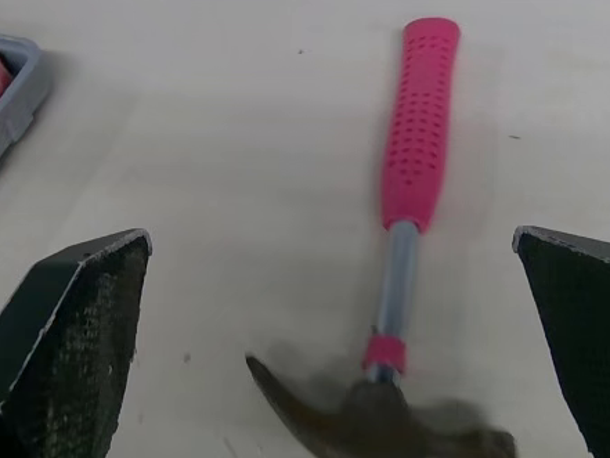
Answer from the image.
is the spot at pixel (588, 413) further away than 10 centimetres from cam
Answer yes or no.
no
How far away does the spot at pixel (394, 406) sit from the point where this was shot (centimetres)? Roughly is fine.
15 centimetres
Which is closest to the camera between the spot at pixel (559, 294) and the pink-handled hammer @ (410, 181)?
the spot at pixel (559, 294)
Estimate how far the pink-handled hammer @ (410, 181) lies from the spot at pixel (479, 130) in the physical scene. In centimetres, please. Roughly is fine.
4 centimetres
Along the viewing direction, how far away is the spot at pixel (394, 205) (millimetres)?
189 millimetres
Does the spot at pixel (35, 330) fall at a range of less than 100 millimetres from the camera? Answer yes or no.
yes
